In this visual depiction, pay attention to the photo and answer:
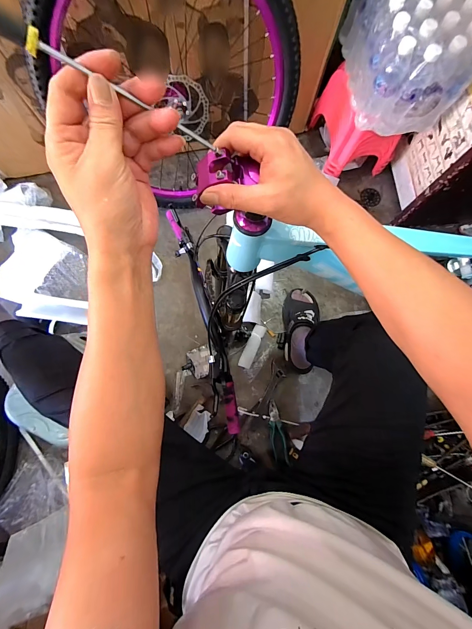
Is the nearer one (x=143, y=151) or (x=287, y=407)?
(x=143, y=151)

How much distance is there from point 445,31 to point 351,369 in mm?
817

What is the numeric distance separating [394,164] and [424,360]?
108.3 cm

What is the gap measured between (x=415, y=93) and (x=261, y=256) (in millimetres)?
671

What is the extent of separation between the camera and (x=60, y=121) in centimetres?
21.7

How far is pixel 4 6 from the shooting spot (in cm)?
59.1

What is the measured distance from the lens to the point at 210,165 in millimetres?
285

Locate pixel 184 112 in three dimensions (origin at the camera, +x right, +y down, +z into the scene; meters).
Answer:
(-0.134, -0.522, 0.745)

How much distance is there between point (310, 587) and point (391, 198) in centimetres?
118.3

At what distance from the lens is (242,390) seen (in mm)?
921

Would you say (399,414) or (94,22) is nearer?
(399,414)

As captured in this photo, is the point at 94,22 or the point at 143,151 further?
the point at 94,22

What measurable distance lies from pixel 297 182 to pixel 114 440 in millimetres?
299

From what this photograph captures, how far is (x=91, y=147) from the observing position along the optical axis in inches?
8.47

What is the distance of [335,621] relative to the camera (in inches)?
9.40

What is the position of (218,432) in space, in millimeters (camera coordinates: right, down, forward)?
(-56, 367, 894)

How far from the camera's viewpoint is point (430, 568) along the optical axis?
0.817m

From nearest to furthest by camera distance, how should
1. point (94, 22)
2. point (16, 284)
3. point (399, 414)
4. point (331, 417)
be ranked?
1. point (399, 414)
2. point (331, 417)
3. point (94, 22)
4. point (16, 284)

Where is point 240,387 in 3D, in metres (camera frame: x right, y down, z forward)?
(0.013, 0.235, 0.922)

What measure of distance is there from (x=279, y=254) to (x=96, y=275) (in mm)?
275

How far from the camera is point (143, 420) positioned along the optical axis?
295 millimetres

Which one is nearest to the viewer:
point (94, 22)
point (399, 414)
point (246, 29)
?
point (399, 414)

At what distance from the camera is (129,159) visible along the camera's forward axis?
0.260m
